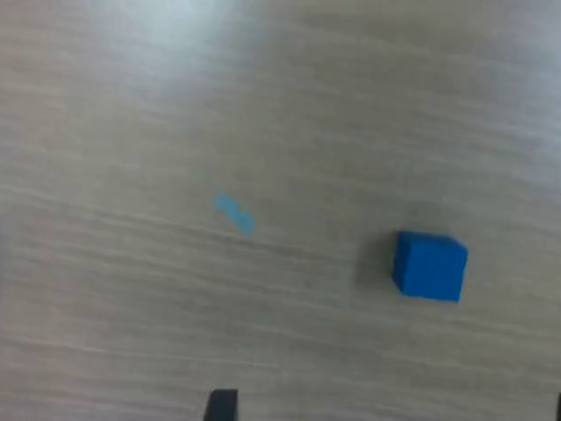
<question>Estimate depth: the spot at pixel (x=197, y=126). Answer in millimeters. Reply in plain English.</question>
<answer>The camera is separated from the spot at pixel (x=197, y=126) by 257 mm.</answer>
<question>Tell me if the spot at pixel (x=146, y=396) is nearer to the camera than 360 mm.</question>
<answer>Yes.</answer>
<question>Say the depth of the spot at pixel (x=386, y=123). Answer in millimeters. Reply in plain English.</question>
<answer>The depth of the spot at pixel (x=386, y=123) is 257 mm.</answer>
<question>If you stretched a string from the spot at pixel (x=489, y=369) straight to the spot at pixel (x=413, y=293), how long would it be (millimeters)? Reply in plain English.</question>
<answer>Going straight from the spot at pixel (x=489, y=369) to the spot at pixel (x=413, y=293) covers 70 mm.</answer>
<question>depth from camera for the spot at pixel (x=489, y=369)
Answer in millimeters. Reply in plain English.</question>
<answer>The distance from the camera to the spot at pixel (x=489, y=369) comes out to 274 mm.</answer>
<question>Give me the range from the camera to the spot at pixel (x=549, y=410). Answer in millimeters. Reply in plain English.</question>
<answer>The z-distance from the camera to the spot at pixel (x=549, y=410) is 277 mm.</answer>
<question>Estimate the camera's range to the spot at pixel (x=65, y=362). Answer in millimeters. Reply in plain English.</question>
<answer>Seen from the camera, the spot at pixel (x=65, y=362) lies at a depth of 274 mm.</answer>
